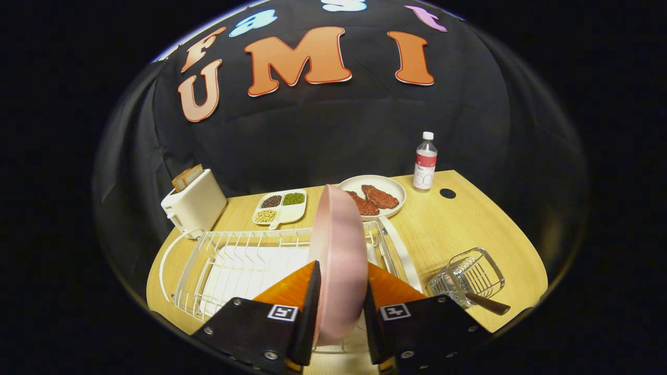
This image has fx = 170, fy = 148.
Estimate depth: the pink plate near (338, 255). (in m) approximately 0.097 m
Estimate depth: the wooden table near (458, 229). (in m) approximately 0.311 m
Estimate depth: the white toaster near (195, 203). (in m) approximately 0.339 m
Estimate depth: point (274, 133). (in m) approximately 0.519 m
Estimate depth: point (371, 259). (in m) approximately 0.285 m
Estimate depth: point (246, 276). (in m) approximately 0.267 m
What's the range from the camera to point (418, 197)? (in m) approximately 0.442 m
